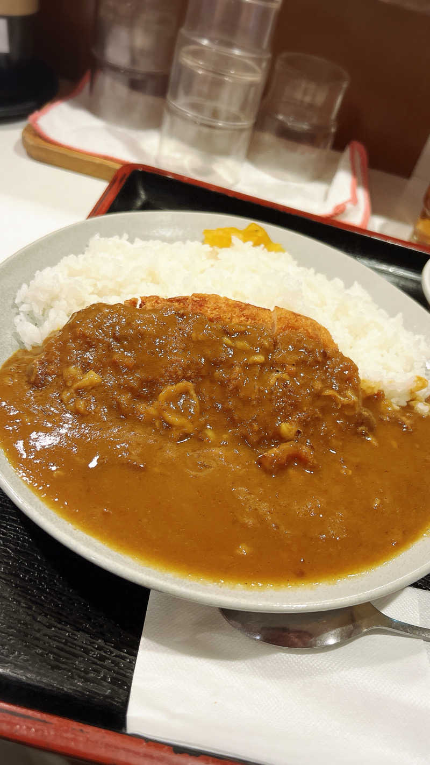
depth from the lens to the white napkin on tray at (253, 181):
61.2 cm
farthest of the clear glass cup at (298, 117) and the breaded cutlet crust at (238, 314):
The clear glass cup
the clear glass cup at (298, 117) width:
6.5 cm
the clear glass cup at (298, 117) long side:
10.6 cm
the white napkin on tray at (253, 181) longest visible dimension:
28.2 cm
